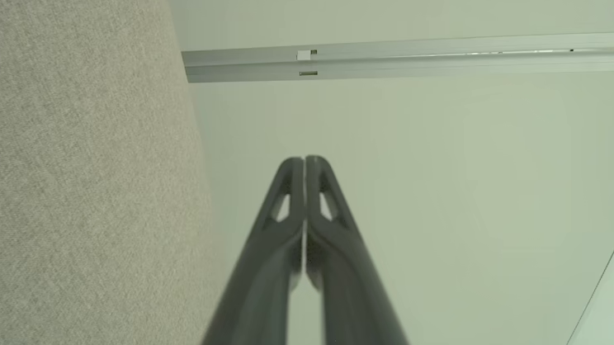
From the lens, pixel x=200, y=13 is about 69.6 cm away.
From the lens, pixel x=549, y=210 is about 95.4 cm away.
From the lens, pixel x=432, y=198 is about 94.7 cm away.
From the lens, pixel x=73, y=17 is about 21.9 cm away.
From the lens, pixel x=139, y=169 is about 29.9 cm away.
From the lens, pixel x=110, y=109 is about 25.9 cm away.
